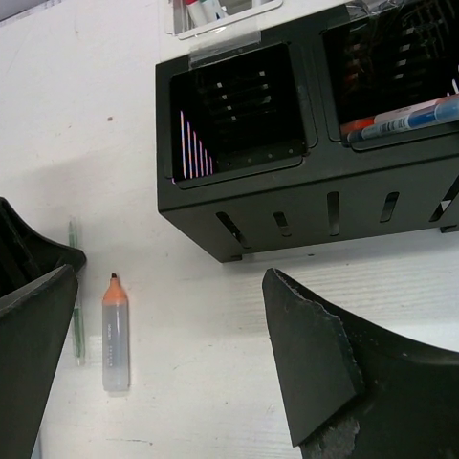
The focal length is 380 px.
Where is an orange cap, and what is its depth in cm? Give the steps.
Pixel: (115, 295)
Opposite edges: (114, 273), (114, 303)
Size in pixels = 303 − 273 = 30 px
Physical size ≈ 2.9 cm
Distance from the camera = focal length × physical size ÷ size in pixels = 380 × 2.9 ÷ 30 = 36.7 cm
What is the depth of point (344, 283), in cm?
28.7
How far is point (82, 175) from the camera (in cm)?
41.5
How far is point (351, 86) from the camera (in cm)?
25.2
